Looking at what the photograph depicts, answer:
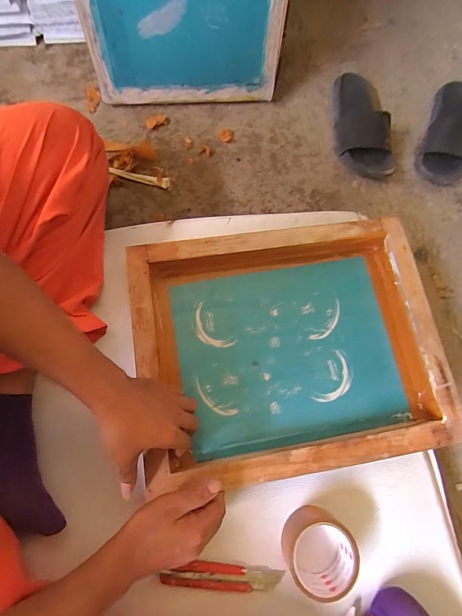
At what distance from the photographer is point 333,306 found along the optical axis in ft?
1.75

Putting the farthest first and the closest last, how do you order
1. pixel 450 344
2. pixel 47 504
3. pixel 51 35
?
pixel 51 35 → pixel 450 344 → pixel 47 504

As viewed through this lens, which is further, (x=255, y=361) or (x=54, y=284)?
(x=255, y=361)

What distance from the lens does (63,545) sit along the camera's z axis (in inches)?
16.35

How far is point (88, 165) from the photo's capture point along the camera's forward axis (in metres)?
0.46

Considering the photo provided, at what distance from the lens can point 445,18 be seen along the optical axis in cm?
76.8

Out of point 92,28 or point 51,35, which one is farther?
point 51,35

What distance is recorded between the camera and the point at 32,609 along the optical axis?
28.3 cm

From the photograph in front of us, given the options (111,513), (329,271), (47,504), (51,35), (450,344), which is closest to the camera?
(47,504)

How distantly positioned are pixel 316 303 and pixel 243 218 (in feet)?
0.66

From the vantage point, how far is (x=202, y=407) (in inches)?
19.27

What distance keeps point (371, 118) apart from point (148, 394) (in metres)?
0.69

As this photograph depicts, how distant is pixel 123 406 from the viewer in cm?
36.3

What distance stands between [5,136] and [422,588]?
0.82 meters

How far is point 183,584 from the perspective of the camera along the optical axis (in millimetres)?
417

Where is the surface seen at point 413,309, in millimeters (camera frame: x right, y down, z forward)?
(290, 2, 502)

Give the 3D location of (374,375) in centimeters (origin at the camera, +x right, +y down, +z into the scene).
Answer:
(23.2, 10.9, 51.0)

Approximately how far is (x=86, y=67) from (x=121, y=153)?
0.818 feet

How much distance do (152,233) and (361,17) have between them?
2.429ft

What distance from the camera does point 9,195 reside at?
1.345 feet

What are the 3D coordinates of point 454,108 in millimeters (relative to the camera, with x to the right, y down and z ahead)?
(484, -431, 684)

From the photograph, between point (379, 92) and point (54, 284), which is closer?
point (54, 284)

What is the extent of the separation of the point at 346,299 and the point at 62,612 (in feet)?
1.70
